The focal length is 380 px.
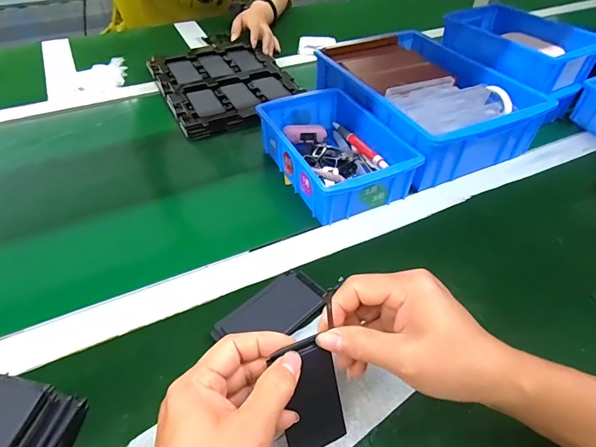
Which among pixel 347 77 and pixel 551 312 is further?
pixel 347 77

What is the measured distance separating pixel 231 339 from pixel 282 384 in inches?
1.68

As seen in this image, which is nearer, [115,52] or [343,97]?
[343,97]

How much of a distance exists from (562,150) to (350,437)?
54.3cm

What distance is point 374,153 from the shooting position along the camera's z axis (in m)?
0.497

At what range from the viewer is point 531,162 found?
56.5 cm

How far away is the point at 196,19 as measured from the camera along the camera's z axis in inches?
35.41

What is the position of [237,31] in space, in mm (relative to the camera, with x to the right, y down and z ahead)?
(-121, -384, 766)

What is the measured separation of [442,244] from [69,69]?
2.347ft

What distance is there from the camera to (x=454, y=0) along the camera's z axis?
874 mm

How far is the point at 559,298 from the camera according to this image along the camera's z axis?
0.397 metres

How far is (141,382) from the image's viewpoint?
312 mm

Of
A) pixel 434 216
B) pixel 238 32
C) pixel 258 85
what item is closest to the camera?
pixel 434 216

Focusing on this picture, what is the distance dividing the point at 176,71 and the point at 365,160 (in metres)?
0.391

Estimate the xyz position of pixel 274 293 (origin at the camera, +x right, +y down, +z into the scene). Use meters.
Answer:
(-0.022, 0.065, 0.353)

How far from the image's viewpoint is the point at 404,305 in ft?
0.765

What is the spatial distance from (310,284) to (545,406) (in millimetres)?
197

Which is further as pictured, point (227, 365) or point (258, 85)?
point (258, 85)

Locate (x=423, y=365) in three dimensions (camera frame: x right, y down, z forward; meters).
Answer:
(0.073, 0.082, 0.221)

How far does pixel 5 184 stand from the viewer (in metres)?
0.487

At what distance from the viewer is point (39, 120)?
569mm

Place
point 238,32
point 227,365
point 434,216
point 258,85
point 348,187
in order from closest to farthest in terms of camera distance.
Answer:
1. point 227,365
2. point 348,187
3. point 434,216
4. point 258,85
5. point 238,32

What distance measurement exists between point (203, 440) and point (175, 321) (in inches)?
6.81
